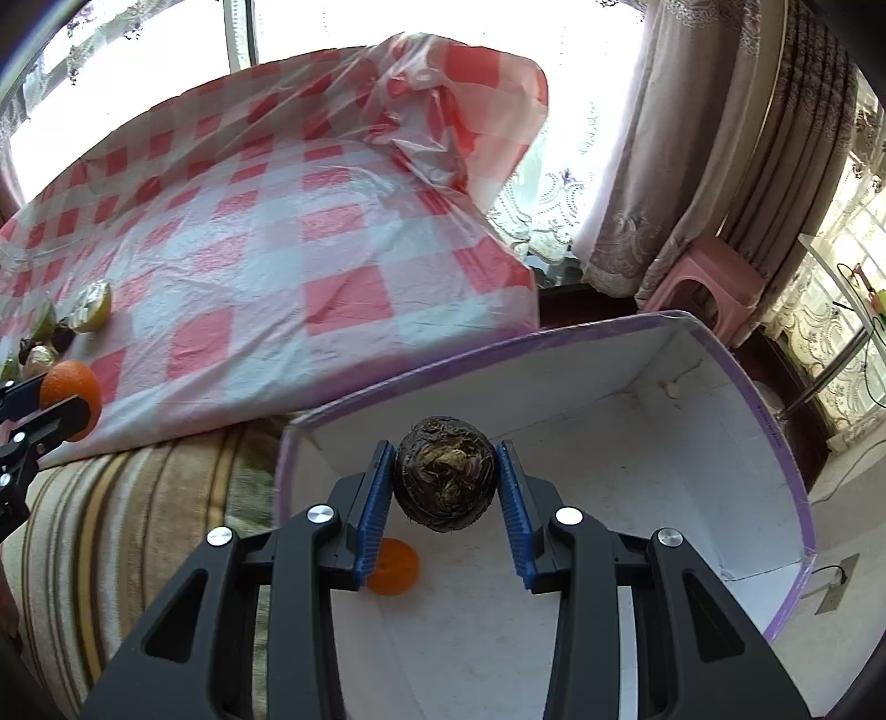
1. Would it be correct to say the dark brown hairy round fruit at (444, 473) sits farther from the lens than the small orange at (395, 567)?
No.
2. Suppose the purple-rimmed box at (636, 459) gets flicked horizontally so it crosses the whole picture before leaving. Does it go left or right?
Left.
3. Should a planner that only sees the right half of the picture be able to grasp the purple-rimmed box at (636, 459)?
Yes.
